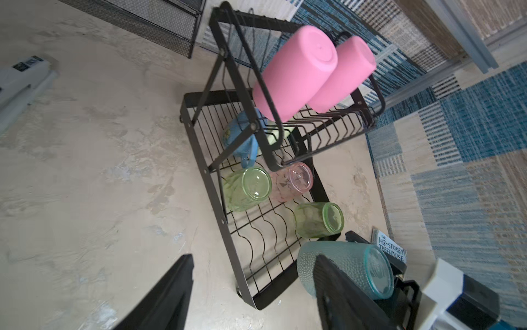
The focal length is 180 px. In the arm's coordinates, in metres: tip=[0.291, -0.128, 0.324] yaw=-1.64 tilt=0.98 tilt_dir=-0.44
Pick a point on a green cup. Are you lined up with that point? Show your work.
Green cup: at (317, 220)
Spot straight below the gripper: (174, 252)
Offset right in the picture ≈ 0.278 m
Offset up in the picture ≈ 0.059 m
Picture right, in the arm's axes = (cos(yaw), sin(yaw)) = (cos(-1.64), sin(-1.64)) = (-0.069, -0.998)
Picture up, in the arm's axes = (-sin(yaw), cos(yaw)) = (0.998, -0.069)
Move = offset right · picture right + offset up · picture up = 0.278 · (-0.069, -0.998) + 0.059 · (0.998, -0.069) = (0.040, -0.282) m
Goal = tip + move = (0.291, -0.128) + (0.040, -0.282) = (0.331, -0.410) m
Distance to move = √(0.040² + (-0.282)²) = 0.285 m
Lined up (within 0.02 m)? 0.285 ≥ 0.02, so no
